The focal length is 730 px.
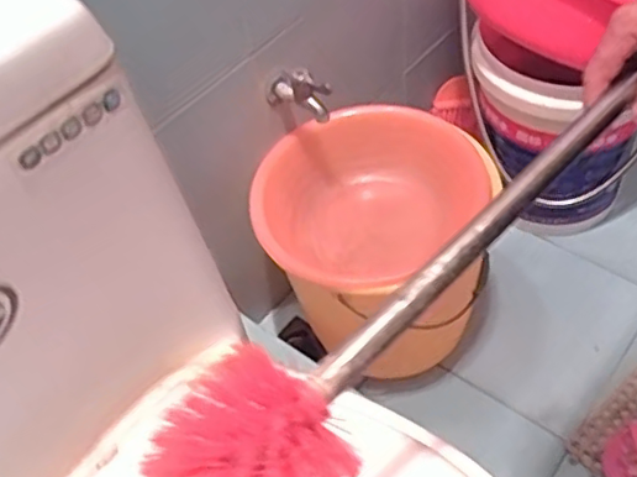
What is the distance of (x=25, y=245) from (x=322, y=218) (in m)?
0.663

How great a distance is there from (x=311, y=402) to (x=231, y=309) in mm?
314

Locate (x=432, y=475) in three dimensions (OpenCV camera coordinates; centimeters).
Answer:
(8.4, 17.3, 53.0)

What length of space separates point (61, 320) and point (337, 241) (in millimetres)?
598

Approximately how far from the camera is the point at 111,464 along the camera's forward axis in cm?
59.7

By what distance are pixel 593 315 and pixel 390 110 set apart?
482 millimetres

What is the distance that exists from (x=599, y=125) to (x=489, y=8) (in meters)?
0.598

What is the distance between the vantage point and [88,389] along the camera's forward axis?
0.585m

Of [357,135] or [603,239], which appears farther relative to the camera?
[603,239]

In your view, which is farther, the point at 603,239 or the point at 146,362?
the point at 603,239

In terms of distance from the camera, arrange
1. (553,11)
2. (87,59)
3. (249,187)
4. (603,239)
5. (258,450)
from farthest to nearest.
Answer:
(603,239) > (249,187) > (553,11) > (87,59) > (258,450)

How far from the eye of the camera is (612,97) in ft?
1.544

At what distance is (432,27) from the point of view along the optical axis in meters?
1.305

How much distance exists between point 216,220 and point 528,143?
50.9cm

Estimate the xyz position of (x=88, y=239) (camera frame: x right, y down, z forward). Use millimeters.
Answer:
(-157, 0, 530)

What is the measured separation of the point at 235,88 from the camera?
0.989m

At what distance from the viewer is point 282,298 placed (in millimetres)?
1295

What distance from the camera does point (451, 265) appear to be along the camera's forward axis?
413mm

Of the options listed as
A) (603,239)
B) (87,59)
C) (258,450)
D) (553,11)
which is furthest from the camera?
(603,239)

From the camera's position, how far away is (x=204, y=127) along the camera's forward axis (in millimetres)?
980

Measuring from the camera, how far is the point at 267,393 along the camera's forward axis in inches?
14.06

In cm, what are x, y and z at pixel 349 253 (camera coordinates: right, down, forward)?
(4.8, 2.3, 108.3)

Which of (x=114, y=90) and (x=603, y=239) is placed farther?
(x=603, y=239)
